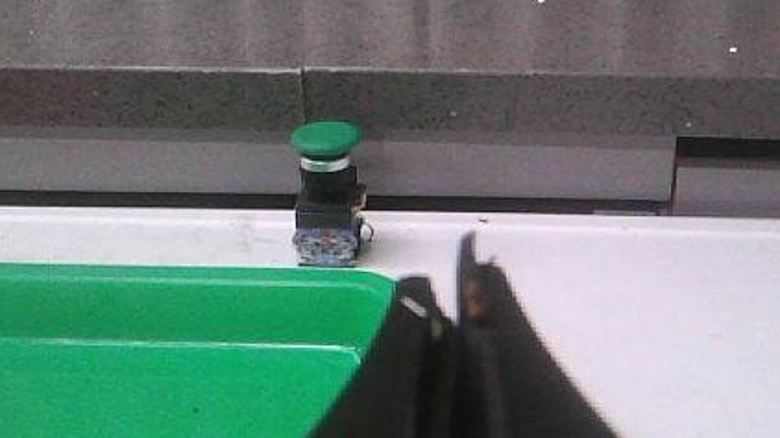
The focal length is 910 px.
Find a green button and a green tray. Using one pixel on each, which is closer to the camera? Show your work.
Green button: pixel (320, 137), depth ≈ 49.4 cm
Green tray: pixel (85, 411), depth ≈ 39.4 cm
Depths: 39.4 < 49.4
Closer: green tray
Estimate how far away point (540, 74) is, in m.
0.53
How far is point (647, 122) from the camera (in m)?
0.54
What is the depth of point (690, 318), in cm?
46.4
